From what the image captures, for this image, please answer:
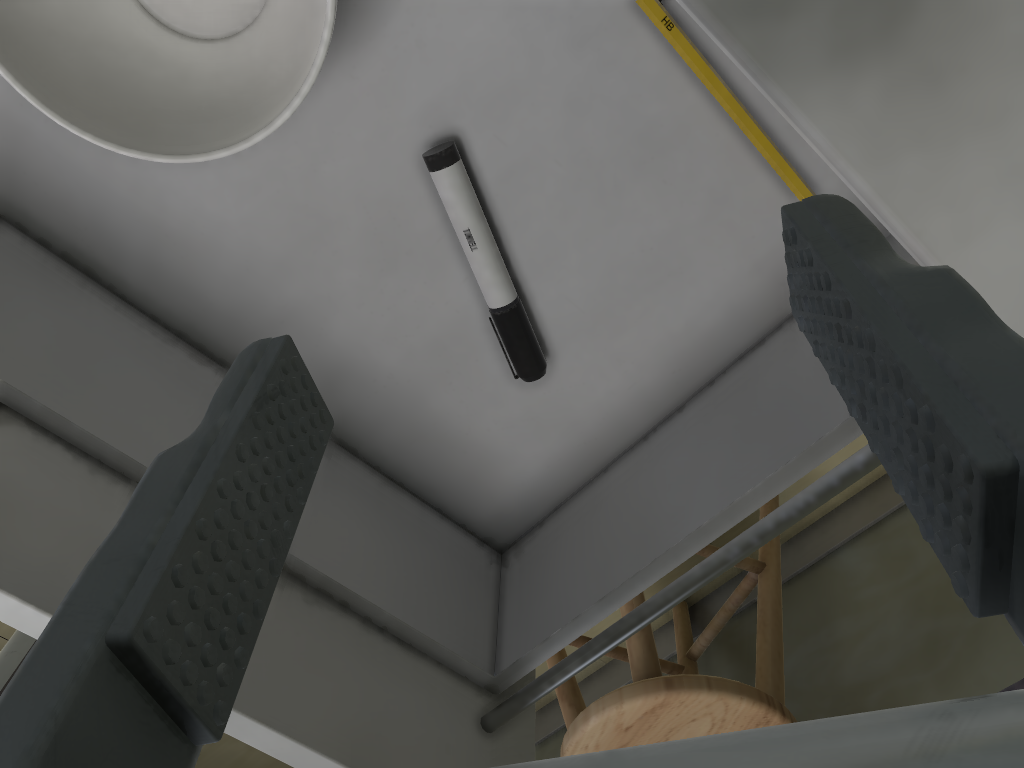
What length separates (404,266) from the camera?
16.41 inches

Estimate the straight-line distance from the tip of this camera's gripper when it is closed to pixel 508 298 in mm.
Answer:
264

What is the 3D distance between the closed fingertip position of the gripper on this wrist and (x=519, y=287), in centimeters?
27.8

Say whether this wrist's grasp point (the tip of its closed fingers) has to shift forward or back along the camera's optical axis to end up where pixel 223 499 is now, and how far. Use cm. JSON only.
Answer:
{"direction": "back", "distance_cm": 3.4}

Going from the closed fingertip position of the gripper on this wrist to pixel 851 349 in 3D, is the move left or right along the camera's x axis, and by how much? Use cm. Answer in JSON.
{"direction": "right", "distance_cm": 4.2}

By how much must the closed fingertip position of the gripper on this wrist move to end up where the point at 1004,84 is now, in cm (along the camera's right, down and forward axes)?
(10.3, -5.3, 2.4)

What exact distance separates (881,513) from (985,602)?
1.241 meters

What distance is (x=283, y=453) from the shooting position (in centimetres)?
13.1

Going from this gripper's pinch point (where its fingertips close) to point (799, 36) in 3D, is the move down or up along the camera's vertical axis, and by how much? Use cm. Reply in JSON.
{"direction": "up", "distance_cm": 6.2}

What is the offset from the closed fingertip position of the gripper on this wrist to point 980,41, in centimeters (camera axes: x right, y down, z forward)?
(9.5, -6.1, 1.9)

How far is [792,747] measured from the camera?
4.4cm

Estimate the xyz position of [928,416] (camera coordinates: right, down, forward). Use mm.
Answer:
(44, 3, 81)

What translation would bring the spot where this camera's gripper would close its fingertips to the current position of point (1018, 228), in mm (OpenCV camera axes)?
(117, -25, 40)

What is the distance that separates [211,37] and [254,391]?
0.952 feet

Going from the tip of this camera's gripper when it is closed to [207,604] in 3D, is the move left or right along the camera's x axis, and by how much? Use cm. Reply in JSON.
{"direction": "left", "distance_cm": 4.5}

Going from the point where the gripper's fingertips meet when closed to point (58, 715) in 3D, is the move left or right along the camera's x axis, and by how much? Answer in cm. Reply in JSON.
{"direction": "left", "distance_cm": 5.2}

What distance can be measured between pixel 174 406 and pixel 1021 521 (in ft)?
1.318

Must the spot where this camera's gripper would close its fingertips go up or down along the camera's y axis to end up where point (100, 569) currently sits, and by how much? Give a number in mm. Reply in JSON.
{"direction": "down", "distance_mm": 36}

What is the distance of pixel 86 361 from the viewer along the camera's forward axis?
0.385m

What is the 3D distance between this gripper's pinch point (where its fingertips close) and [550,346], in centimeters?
29.4
